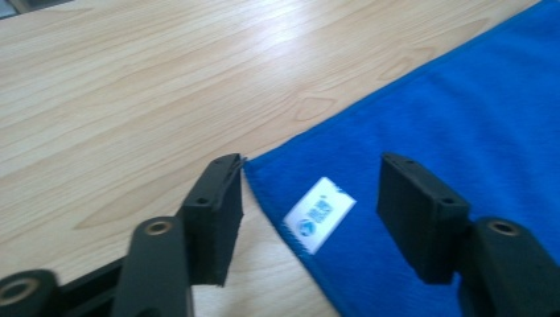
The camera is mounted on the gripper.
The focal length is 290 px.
**Question:** What length does the small white label have? Use cm.
**Answer:** approximately 3 cm

**Question:** Check whether the width of the small white label is under 1 cm.
**Answer:** no

**Question:** What's the depth to the small white label? Use cm.
**Answer:** approximately 14 cm

**Question:** The blue microfibre cloth — depth? Use cm.
**Answer:** approximately 18 cm

